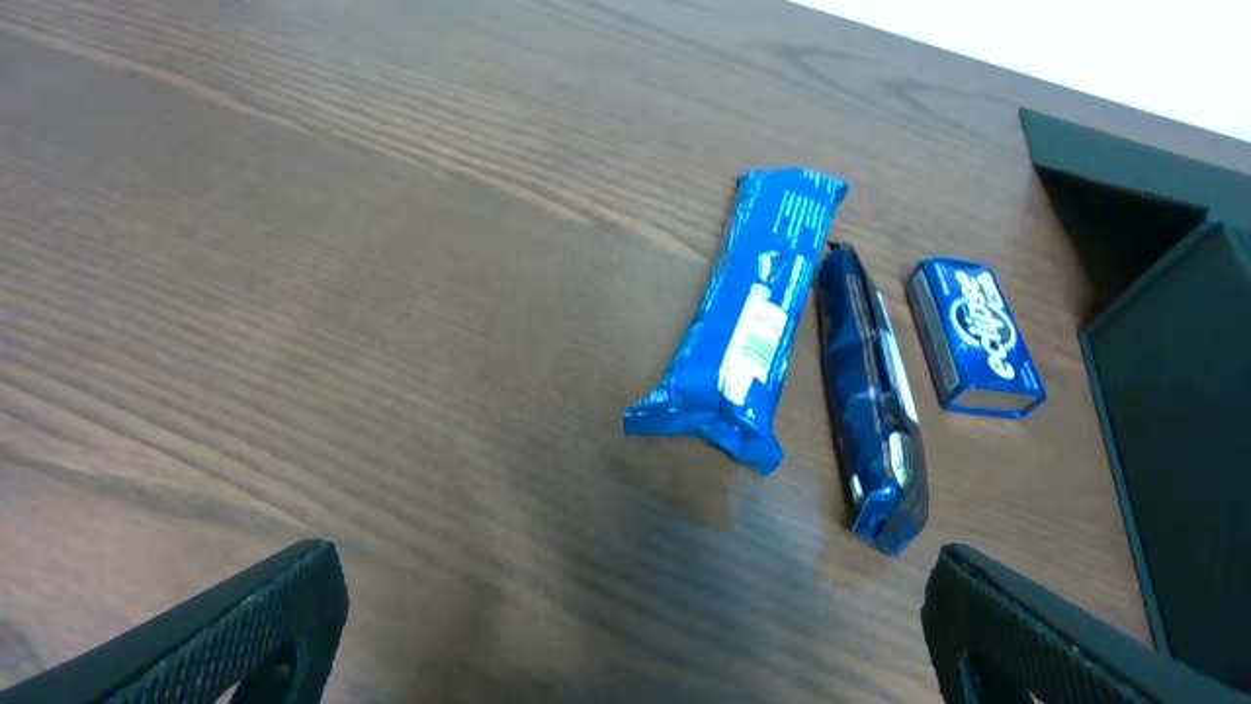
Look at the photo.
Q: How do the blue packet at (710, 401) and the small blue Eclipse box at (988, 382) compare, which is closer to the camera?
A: blue packet
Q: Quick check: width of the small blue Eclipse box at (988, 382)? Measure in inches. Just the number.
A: 1.6
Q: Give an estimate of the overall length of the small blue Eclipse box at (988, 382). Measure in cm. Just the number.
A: 8.0
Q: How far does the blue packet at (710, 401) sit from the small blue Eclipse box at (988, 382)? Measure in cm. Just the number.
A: 13.2
